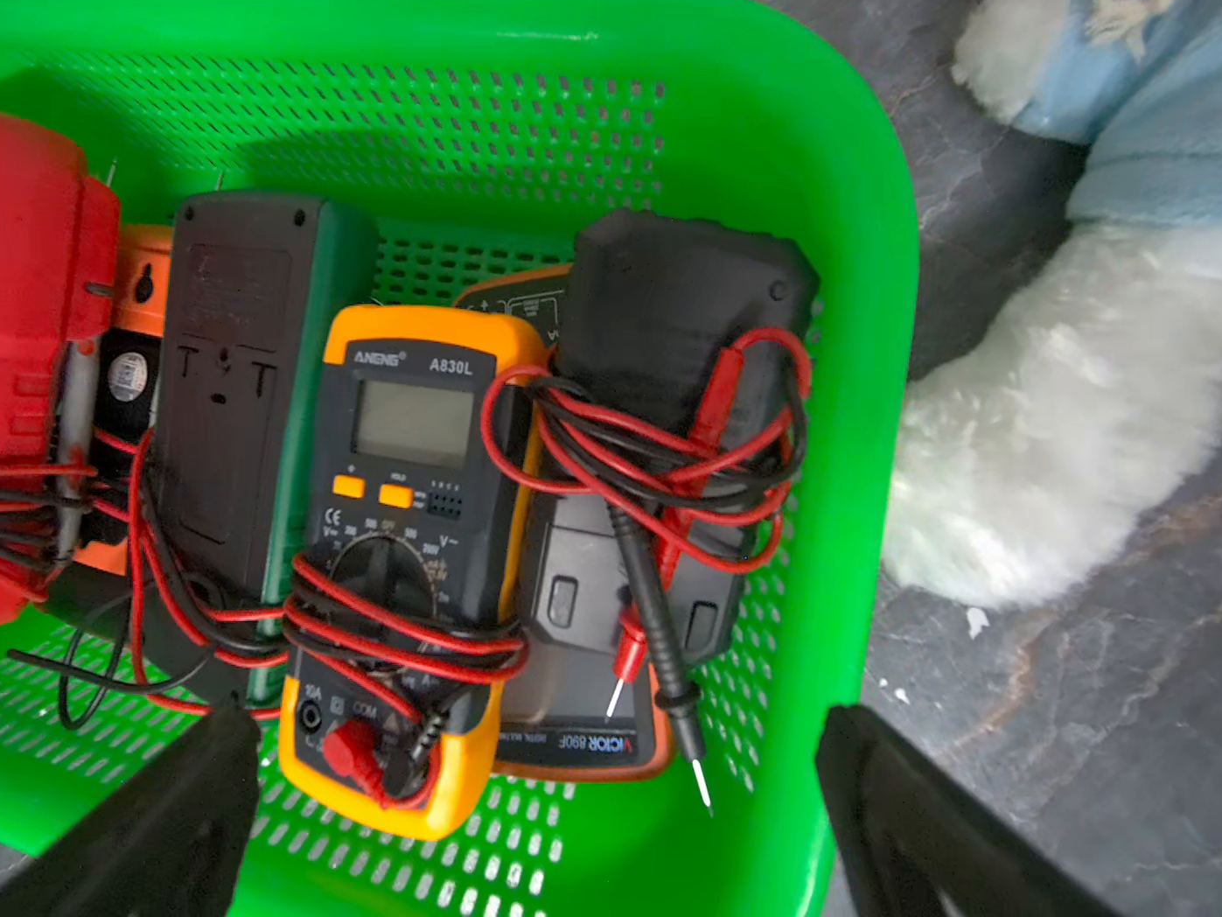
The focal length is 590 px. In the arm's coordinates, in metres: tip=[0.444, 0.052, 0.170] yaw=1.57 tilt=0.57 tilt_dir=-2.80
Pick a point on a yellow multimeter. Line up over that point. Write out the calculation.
Yellow multimeter: at (415, 517)
Where the gripper would land: (607, 605)
Offset right in the picture ≈ -0.054 m
Offset up in the picture ≈ 0.022 m
Picture right, in the arm's axes = (cos(yaw), sin(yaw)) = (cos(1.57), sin(1.57)) = (0.001, 1.000)
Picture up, in the arm's axes = (-sin(yaw), cos(yaw)) = (-1.000, 0.001)
Move = offset right × picture right + offset up × picture up = -0.054 × (0.001, 1.000) + 0.022 × (-1.000, 0.001) = (-0.022, -0.054) m
Target = tip + move = (0.444, 0.052) + (-0.022, -0.054) = (0.422, -0.002) m
Distance to move = √((-0.022)² + (-0.054)²) = 0.058 m
Lined up to begin with (within 0.02 m)? 0.058 ≥ 0.02, so no
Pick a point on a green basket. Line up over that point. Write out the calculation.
Green basket: at (485, 113)
Where the gripper would land: (607, 605)
Offset right in the picture ≈ -0.043 m
Offset up in the picture ≈ 0.144 m
Picture right, in the arm's axes = (cos(yaw), sin(yaw)) = (cos(1.57), sin(1.57)) = (0.001, 1.000)
Picture up, in the arm's axes = (-sin(yaw), cos(yaw)) = (-1.000, 0.001)
Move = offset right × picture right + offset up × picture up = -0.043 × (0.001, 1.000) + 0.144 × (-1.000, 0.001) = (-0.144, -0.043) m
Target = tip + move = (0.444, 0.052) + (-0.144, -0.043) = (0.300, 0.009) m
Distance to move = √((-0.144)² + (-0.043)²) = 0.150 m
Lined up to begin with (within 0.02 m)? 0.150 ≥ 0.02, so no
